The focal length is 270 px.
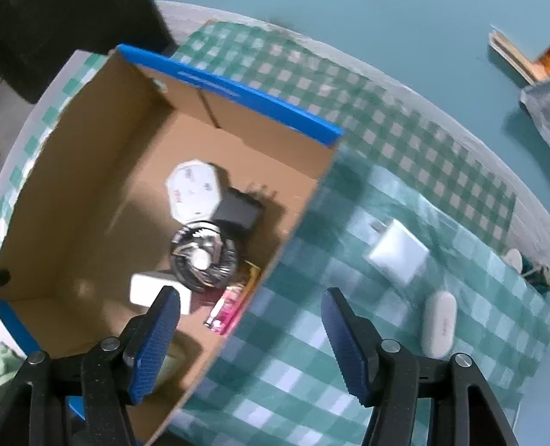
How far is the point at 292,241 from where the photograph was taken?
26.9 cm

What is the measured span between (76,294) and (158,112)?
0.829 ft

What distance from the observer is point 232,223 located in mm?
230

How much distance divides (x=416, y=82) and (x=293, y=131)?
0.589 meters

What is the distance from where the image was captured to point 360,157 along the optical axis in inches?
10.93

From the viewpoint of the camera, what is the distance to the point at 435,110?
592mm

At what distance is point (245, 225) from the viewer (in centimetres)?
22.9

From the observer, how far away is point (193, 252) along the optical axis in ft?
0.648

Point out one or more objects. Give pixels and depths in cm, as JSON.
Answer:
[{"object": "white oval case", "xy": [440, 326], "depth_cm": 22.9}, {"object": "pink packet", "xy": [227, 309], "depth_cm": 25.1}, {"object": "green checked cloth", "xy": [309, 374], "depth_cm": 25.0}, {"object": "white charger", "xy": [399, 252], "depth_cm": 24.0}]

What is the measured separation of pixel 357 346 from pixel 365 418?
0.856 feet

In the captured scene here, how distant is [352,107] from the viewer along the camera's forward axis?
24.59 inches

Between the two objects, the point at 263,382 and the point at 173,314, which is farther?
the point at 263,382

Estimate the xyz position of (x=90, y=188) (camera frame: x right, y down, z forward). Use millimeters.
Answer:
(-212, -41, 256)

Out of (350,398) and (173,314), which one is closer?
(173,314)

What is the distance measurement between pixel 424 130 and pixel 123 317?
0.777 m

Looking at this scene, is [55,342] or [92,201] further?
[92,201]

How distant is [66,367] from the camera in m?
0.057

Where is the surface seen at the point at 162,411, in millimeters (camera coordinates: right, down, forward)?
(-111, 195, 207)
